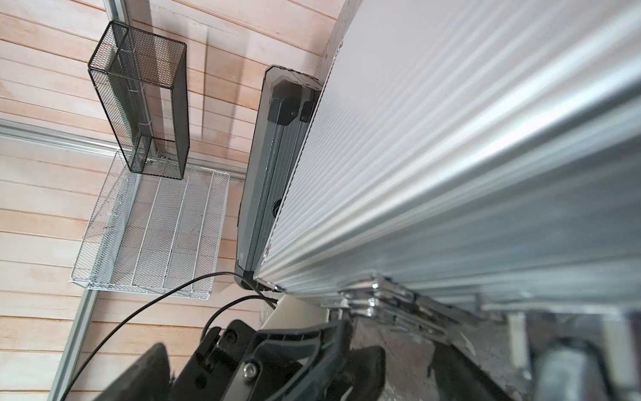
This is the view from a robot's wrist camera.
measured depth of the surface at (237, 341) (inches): 6
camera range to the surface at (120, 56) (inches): 19
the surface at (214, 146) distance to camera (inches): 33
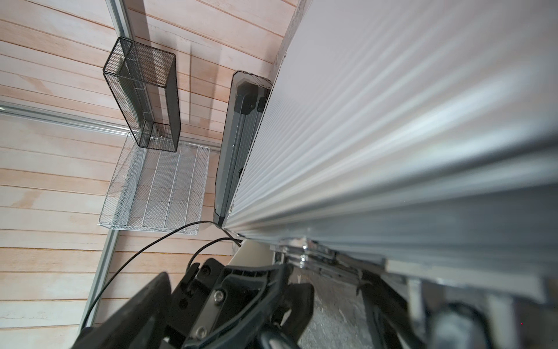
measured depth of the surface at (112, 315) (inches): 3
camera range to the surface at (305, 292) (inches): 4
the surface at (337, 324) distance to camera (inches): 7
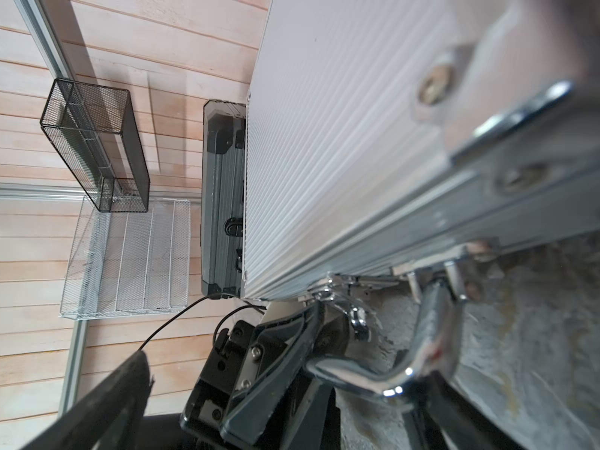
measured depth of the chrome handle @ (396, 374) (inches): 3
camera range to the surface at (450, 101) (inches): 2
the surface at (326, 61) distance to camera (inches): 4
